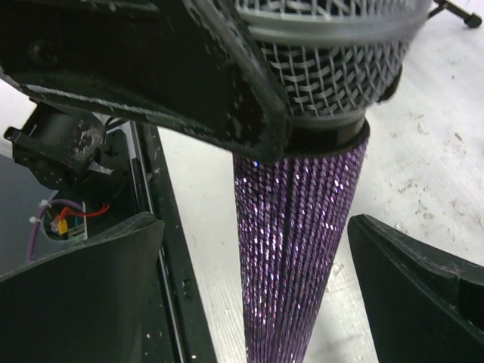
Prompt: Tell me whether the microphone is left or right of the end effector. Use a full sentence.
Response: Relative to the end effector, the microphone falls on the right.

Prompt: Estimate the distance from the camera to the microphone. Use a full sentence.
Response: Looking through the camera, the microphone is about 2.5 inches away.

